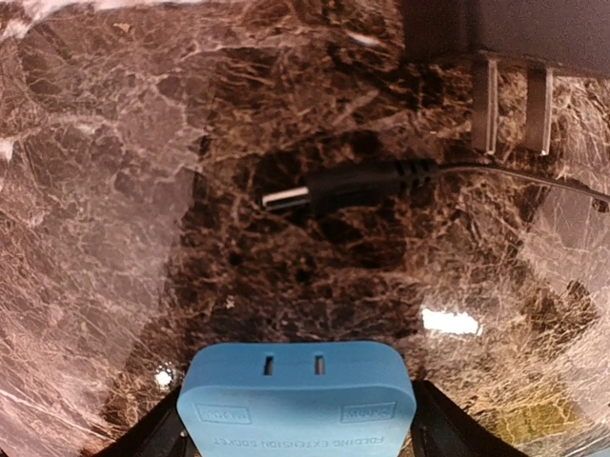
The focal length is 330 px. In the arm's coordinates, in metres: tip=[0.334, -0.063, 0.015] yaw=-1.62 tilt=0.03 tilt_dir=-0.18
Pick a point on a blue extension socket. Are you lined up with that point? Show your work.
Blue extension socket: pixel (291, 399)
Where the gripper would land: (305, 402)
Offset right in the image ≈ -0.003 m
Offset up in the image ≈ 0.023 m
Image right, in the arm's axes = (cos(yaw), sin(yaw)) = (cos(-1.62), sin(-1.62)) = (-0.049, -0.999)
Image up, in the arm's axes = (-sin(yaw), cos(yaw)) = (0.999, -0.049)
Move = offset right · image right + offset up · image up = -0.003 · (-0.049, -0.999) + 0.023 · (0.999, -0.049) = (0.023, 0.002) m
New position = tip + move = (0.334, -0.063) + (0.023, 0.002) = (0.357, -0.061) m
Length of the move = √(0.023² + 0.002²) = 0.023 m
Lined up (within 0.02 m)? 0.023 ≥ 0.02, so no
